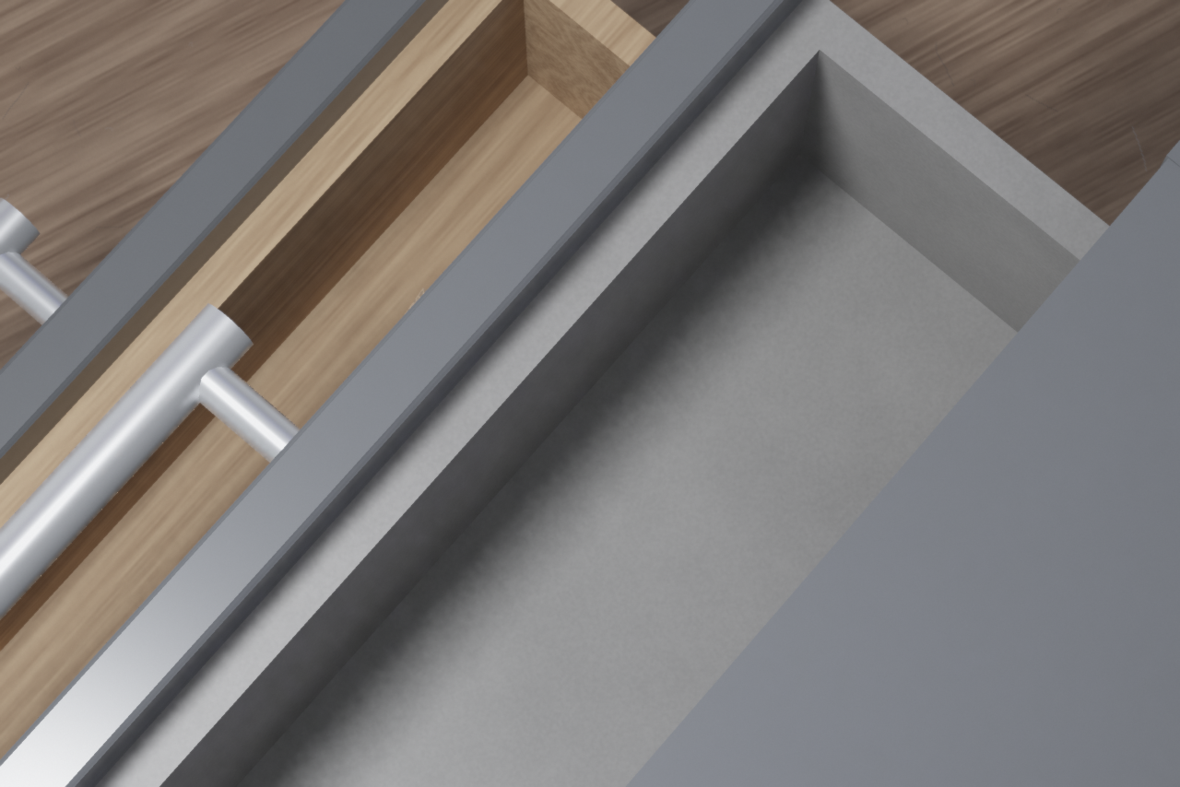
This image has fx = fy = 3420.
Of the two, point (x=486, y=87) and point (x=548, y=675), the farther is point (x=486, y=87).
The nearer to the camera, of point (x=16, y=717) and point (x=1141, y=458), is point (x=1141, y=458).
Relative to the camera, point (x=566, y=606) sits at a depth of 63 cm.
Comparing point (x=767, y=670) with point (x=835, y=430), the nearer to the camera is point (x=767, y=670).
